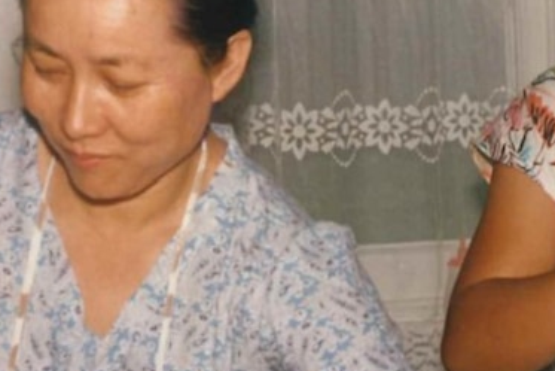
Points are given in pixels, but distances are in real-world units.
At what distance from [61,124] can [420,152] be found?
0.94 m

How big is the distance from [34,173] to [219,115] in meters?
0.70

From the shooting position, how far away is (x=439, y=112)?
222cm

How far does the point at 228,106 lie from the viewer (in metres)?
2.20

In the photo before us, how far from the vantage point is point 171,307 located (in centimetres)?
147

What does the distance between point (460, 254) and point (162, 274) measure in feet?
2.71

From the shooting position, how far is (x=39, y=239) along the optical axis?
1484 millimetres

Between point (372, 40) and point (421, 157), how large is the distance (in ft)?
0.55

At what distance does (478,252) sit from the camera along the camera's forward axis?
1.61 meters

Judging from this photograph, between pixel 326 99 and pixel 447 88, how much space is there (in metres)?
0.16

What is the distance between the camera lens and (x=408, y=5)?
2.22 metres

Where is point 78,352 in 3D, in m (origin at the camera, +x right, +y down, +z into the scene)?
(-0.17, 0.14, 1.47)

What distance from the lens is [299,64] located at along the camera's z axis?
7.22 ft

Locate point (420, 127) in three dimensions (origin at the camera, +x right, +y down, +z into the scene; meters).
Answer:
(0.19, -0.08, 2.22)

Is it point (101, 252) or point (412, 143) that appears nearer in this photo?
point (101, 252)

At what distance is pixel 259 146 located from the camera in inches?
86.5

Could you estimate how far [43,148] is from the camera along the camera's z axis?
151 cm

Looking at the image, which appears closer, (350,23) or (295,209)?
(295,209)

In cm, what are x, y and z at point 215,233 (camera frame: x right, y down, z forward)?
(-5, 4, 148)

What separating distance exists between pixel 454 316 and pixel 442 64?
677 millimetres

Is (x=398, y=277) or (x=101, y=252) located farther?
(x=398, y=277)
